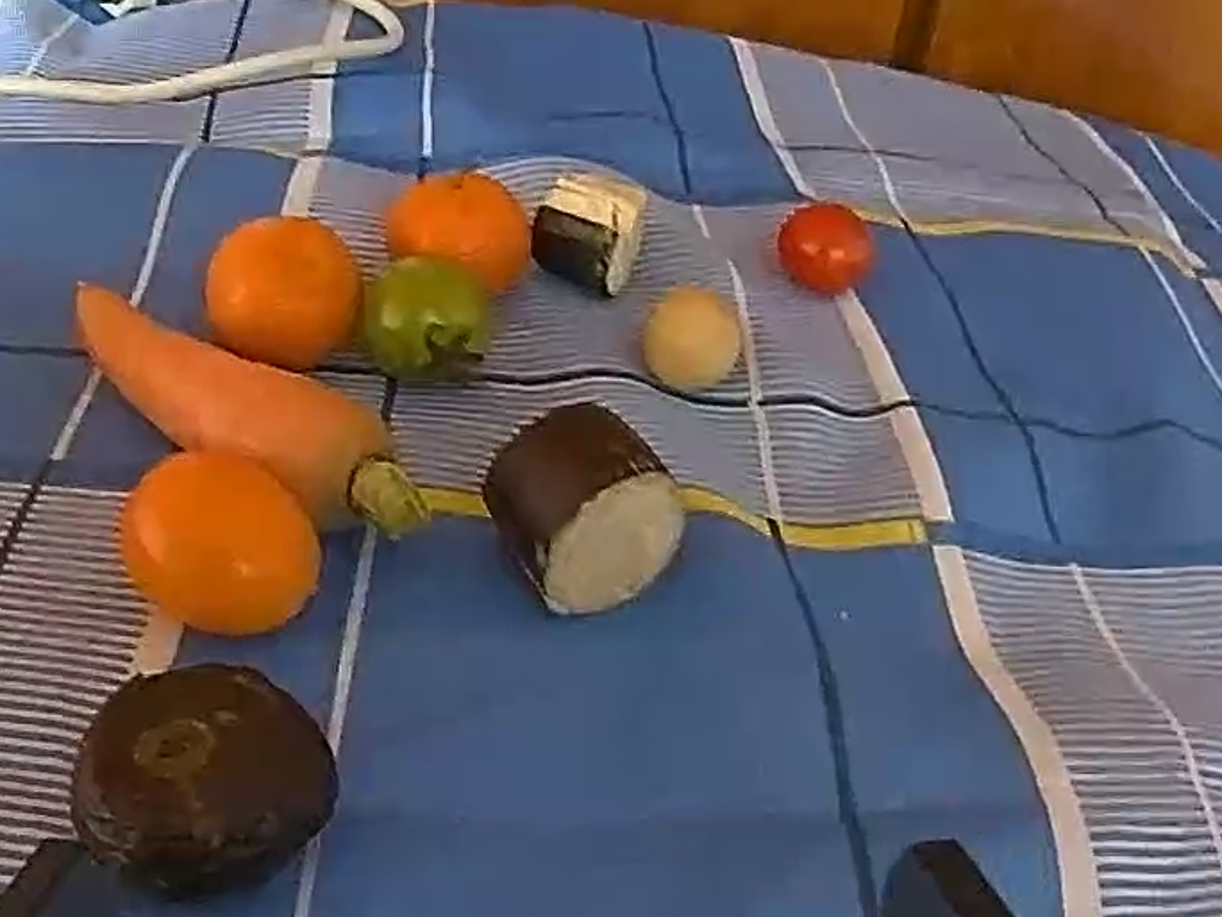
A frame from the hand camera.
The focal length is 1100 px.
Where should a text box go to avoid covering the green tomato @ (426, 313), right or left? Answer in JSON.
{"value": "right"}
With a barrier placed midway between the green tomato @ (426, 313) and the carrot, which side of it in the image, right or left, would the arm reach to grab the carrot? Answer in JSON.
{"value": "left"}
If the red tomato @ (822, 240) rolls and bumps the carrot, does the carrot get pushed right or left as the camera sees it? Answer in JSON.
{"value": "left"}
